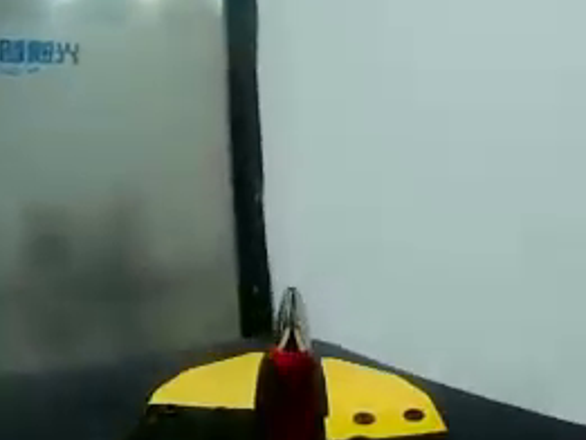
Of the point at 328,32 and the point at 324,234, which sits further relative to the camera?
the point at 324,234

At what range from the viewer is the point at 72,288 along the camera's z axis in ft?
2.52

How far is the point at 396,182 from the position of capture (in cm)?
62.6

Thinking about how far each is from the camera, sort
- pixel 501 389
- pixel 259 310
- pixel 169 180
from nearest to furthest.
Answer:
pixel 501 389
pixel 169 180
pixel 259 310

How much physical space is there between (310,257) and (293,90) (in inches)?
11.36

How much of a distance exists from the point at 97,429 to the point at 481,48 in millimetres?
637

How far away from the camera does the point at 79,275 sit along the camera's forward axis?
774mm

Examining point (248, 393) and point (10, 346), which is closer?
point (248, 393)

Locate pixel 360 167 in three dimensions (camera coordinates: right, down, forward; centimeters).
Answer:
(9.7, -7.6, 68.0)

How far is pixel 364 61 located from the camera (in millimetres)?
644

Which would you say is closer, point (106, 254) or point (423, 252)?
point (423, 252)

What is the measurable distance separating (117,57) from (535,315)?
0.77m

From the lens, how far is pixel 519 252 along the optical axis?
48.0cm

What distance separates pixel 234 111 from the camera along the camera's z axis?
2.945 ft

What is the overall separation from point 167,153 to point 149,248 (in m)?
0.18

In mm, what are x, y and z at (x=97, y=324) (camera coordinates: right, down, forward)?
(-348, 198, 795)

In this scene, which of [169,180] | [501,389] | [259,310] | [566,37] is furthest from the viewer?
[259,310]

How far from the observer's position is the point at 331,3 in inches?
27.11

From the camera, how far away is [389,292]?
66.2cm

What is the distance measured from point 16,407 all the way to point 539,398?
65.2 cm

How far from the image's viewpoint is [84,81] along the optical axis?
29.53 inches

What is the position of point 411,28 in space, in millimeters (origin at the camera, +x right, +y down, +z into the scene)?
(155, -244, 562)

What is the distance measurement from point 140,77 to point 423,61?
0.51m
